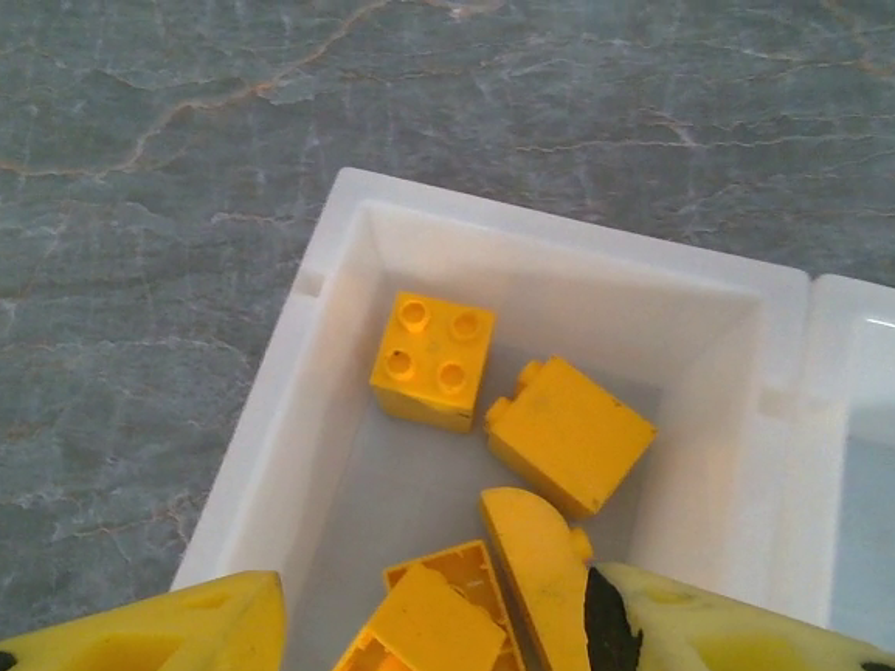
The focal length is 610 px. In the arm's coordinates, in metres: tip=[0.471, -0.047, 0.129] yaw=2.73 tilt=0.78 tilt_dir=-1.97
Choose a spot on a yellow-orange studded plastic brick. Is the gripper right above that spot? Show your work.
Yellow-orange studded plastic brick: at (414, 670)
Where the gripper would land: (433, 592)
Gap right in the picture ≈ -0.004 m
Gap up in the picture ≈ -0.018 m
Picture right, in the arm's axes = (cos(yaw), sin(yaw)) = (cos(2.73), sin(2.73)) = (-0.916, 0.400)
Picture up, in the arm's axes = (-sin(yaw), cos(yaw)) = (-0.400, -0.916)
Move = gap right · picture right + gap up · picture up = -0.004 · (-0.916, 0.400) + (-0.018) · (-0.400, -0.916) = (0.011, 0.015) m
New position = tip + move = (0.471, -0.047) + (0.011, 0.015) = (0.482, -0.032) m
Distance to move = √(0.011² + 0.015²) = 0.019 m
Lined up (within 0.02 m)? 0.019 < 0.02, so yes
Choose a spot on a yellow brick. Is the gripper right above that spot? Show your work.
Yellow brick: at (431, 357)
Where the gripper would land: (433, 592)
Gap right in the picture ≈ 0.001 m
Gap up in the picture ≈ 0.066 m
Picture right, in the arm's axes = (cos(yaw), sin(yaw)) = (cos(2.73), sin(2.73)) = (-0.916, 0.400)
Picture up, in the arm's axes = (-sin(yaw), cos(yaw)) = (-0.400, -0.916)
Move = gap right · picture right + gap up · picture up = 0.001 · (-0.916, 0.400) + 0.066 · (-0.400, -0.916) = (-0.027, -0.060) m
New position = tip + move = (0.471, -0.047) + (-0.027, -0.060) = (0.444, -0.107) m
Distance to move = √((-0.027)² + (-0.060)²) = 0.066 m
Lined up (within 0.02 m)? 0.066 ≥ 0.02, so no
